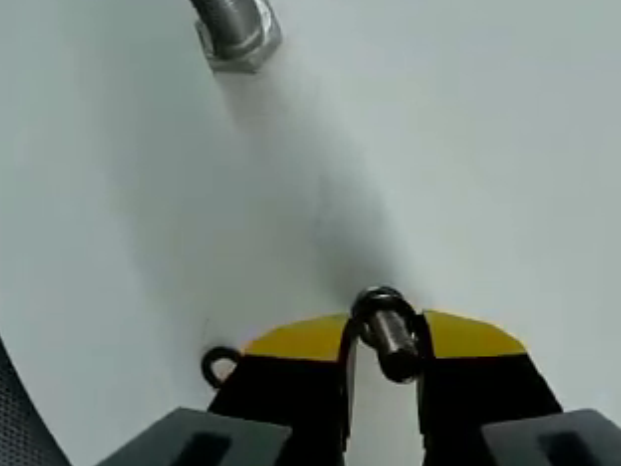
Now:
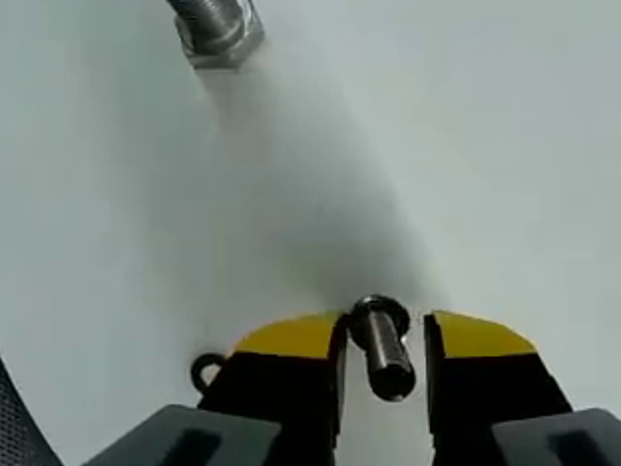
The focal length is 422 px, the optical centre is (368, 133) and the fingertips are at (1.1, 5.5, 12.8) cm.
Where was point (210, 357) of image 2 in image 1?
[222, 350]
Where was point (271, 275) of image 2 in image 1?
[276, 275]
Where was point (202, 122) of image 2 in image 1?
[216, 124]
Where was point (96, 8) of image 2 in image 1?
[111, 7]
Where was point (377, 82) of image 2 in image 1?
[386, 91]
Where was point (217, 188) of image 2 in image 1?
[231, 187]
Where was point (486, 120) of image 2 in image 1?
[487, 130]
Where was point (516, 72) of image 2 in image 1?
[516, 85]
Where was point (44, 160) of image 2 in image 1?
[56, 155]
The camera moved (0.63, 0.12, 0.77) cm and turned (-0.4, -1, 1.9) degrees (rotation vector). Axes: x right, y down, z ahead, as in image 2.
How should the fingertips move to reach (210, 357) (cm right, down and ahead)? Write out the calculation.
Same point in image 1: (222, 350)
Lens distortion: too large to triangulate
Estimated depth ≈ 12.6 cm
Right of the camera ≈ -5.6 cm
Down from the camera ≈ 7.9 cm
Offset = (right, down, depth) − fingertips = (-5.6, 7.9, 12.6) − (1.1, 5.5, 12.8) = (-6.7, 2.4, -0.2) cm
Between the fingers? no
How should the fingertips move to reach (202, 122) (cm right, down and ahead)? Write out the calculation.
Same point in image 1: (216, 124)
Lens distortion: too large to triangulate
Estimated depth ≈ 14.3 cm
Right of the camera ≈ -6.0 cm
Down from the camera ≈ -0.4 cm
Offset = (right, down, depth) − fingertips = (-6.0, -0.4, 14.3) − (1.1, 5.5, 12.8) = (-7.1, -5.9, 1.5) cm
Between the fingers? no
